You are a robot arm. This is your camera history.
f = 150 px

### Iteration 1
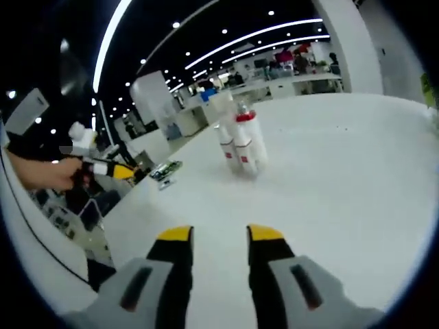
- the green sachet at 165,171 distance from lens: 52.4 cm.
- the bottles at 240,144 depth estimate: 26.8 cm.

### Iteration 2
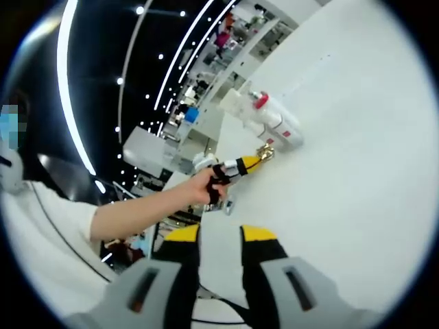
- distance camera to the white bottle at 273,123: 25.8 cm.
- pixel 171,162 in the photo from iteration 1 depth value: 58.3 cm.

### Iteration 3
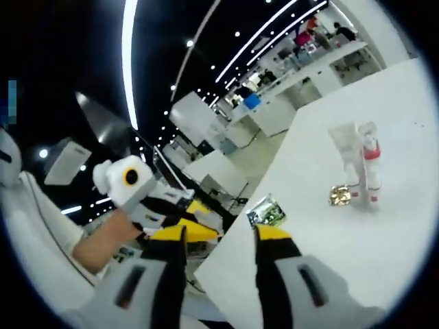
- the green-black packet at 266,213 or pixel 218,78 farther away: Pixel 218,78.
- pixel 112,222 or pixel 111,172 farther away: Pixel 112,222.
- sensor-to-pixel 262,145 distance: 299.5 cm.
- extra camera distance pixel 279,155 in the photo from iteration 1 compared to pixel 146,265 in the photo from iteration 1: 28.1 cm.

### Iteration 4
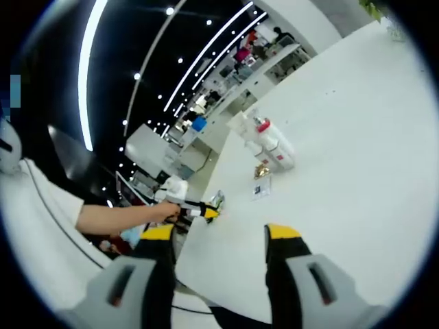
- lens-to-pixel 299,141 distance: 36.9 cm.
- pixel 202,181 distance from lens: 328.8 cm.
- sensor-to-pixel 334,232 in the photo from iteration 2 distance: 14.2 cm.
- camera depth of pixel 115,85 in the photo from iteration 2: 219.6 cm.
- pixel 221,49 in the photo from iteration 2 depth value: 358.5 cm.
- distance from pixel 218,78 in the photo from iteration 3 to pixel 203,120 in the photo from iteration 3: 202.5 cm.
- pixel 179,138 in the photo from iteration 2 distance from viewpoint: 375.7 cm.
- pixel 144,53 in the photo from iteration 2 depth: 246.3 cm.
